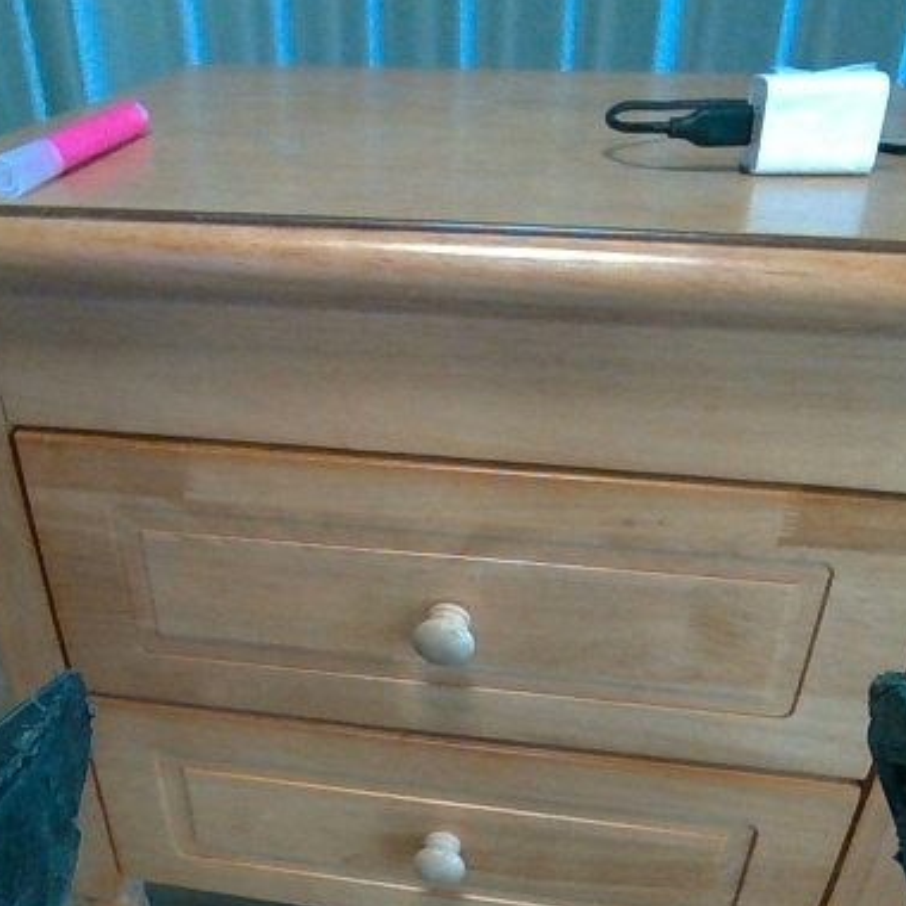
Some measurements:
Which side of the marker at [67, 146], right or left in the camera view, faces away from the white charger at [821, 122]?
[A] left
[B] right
[A]
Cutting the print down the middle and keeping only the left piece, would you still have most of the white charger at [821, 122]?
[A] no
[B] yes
[A]
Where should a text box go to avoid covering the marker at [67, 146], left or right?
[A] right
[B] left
[A]
